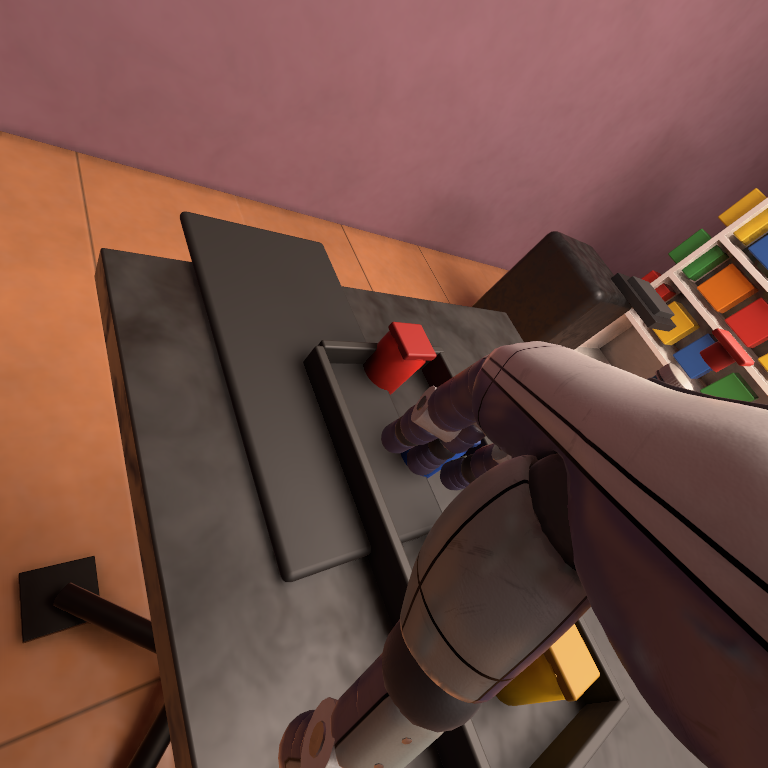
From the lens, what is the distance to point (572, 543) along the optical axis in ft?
0.233

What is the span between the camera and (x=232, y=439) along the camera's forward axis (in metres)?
0.288

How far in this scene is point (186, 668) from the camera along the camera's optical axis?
0.210 meters

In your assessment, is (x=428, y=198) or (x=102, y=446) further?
(x=428, y=198)

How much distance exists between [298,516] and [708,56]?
10.021 ft

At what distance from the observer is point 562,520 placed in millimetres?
75

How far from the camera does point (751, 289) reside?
2.342 meters

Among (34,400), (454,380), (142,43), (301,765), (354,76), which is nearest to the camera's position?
(301,765)

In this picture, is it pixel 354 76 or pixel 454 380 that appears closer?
pixel 454 380

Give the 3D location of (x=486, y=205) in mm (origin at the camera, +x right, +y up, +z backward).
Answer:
(576, 1003, -2546)

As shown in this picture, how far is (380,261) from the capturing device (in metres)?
2.270

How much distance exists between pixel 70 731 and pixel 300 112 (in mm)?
1858

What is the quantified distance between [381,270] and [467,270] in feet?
2.697

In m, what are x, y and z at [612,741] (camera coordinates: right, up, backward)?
(0.166, -0.259, -0.328)

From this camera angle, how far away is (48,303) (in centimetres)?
116.7

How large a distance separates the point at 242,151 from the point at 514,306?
1.315 m

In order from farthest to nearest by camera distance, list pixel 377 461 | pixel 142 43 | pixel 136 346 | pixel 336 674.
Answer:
pixel 142 43
pixel 377 461
pixel 136 346
pixel 336 674

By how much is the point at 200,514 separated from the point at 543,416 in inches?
8.66

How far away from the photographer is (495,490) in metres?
0.082

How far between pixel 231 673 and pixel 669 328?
2.336m

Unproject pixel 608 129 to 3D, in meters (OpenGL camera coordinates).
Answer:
(1.187, 1.345, -2.394)

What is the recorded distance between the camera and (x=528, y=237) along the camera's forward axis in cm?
298.5

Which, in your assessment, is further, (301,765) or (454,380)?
(454,380)
